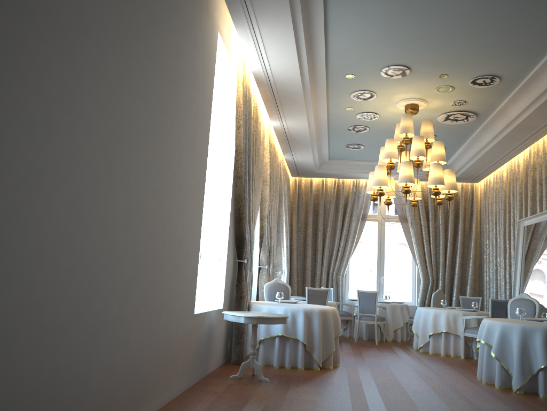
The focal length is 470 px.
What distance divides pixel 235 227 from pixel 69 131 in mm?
4448

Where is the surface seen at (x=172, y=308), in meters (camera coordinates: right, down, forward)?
(-0.94, 0.96, 4.41)

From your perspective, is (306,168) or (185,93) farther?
(306,168)

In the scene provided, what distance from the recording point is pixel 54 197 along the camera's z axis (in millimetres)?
2486

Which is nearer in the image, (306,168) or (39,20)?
(39,20)

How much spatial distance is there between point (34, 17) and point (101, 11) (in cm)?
69

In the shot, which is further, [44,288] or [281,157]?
[281,157]

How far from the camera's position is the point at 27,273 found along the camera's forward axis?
2.30 meters

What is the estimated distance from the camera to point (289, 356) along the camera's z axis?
6.52m

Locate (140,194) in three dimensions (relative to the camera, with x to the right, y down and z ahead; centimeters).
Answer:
(-100, -8, 359)

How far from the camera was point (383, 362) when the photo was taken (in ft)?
25.0

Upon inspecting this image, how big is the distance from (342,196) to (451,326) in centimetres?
501

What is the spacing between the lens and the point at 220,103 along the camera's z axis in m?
6.95

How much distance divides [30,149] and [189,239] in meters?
2.64

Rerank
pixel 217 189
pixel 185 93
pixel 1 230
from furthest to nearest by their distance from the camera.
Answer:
pixel 217 189 > pixel 185 93 > pixel 1 230

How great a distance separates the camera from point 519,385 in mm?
5802

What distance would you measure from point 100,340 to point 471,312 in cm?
760

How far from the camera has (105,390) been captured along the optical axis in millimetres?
3147

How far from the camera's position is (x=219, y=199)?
6710 mm

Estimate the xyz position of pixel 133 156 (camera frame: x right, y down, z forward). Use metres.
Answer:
(-1.01, -0.35, 3.43)

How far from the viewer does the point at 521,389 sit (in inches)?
229

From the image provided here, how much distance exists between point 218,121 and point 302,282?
7002mm

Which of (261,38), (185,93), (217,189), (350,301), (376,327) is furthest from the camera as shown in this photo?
(350,301)
